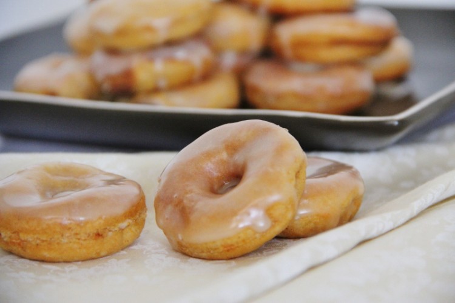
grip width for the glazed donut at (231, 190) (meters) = 0.077
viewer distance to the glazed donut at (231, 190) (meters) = 0.417
